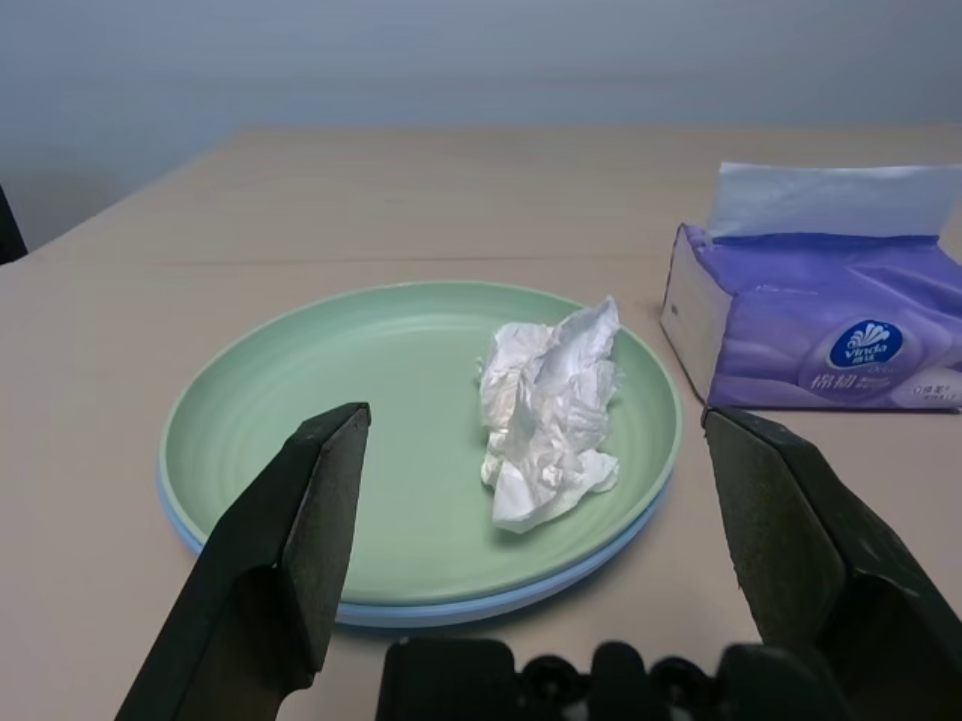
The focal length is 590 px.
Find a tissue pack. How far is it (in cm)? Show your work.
Position in the image: (816, 293)
Edges: (811, 168), (811, 406)
Apparent size = 406 − 168 = 238 px
Actual size ≈ 10.0 cm
Distance from the camera = focal length × actual size ÷ apparent size = 590 × 10.0 ÷ 238 = 24.8 cm
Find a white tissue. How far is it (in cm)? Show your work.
Position in the image: (549, 379)
Edges: (483, 416), (606, 414)
Apparent size = √((606 − 483)² + (416 − 414)²) = 123 px
Actual size ≈ 4.2 cm
Distance from the camera = focal length × actual size ÷ apparent size = 590 × 4.2 ÷ 123 = 20.1 cm
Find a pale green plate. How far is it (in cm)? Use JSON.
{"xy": [399, 349], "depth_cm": 28.7}
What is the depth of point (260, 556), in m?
0.075
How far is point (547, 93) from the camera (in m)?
1.203
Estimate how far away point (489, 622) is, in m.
0.170
